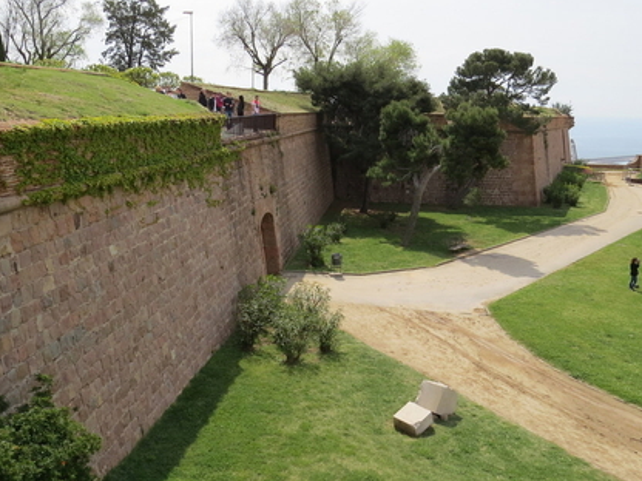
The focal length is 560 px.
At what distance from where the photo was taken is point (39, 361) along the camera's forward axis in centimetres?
630

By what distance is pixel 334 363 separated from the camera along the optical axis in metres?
11.6

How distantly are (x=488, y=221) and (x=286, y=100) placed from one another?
11453 mm

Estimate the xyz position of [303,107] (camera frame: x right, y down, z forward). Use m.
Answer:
(-0.88, -6.58, 27.47)

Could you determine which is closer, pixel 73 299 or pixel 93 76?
pixel 73 299

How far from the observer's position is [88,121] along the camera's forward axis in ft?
25.6

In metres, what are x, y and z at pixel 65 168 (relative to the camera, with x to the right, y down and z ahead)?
(-3.29, -0.93, 7.14)

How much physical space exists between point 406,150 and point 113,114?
14.5m

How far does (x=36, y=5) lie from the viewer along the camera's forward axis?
36089 mm

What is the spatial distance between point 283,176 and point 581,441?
12407mm

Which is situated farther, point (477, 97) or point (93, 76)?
point (477, 97)

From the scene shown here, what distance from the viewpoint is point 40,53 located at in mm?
36941

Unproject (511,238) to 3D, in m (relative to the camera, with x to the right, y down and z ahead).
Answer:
(7.96, -0.11, 23.66)

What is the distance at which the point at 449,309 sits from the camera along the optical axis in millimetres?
15872

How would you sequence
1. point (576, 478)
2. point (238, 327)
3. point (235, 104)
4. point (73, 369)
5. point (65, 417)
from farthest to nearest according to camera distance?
point (235, 104) → point (238, 327) → point (576, 478) → point (73, 369) → point (65, 417)

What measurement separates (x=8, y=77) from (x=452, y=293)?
1285 centimetres

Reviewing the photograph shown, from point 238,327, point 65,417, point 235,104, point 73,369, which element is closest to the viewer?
point 65,417

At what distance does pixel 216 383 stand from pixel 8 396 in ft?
14.4

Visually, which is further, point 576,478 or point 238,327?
point 238,327

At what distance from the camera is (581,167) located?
142 feet

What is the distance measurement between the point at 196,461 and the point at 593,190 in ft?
109

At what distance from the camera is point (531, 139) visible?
28.9 metres

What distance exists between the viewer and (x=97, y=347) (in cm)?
737
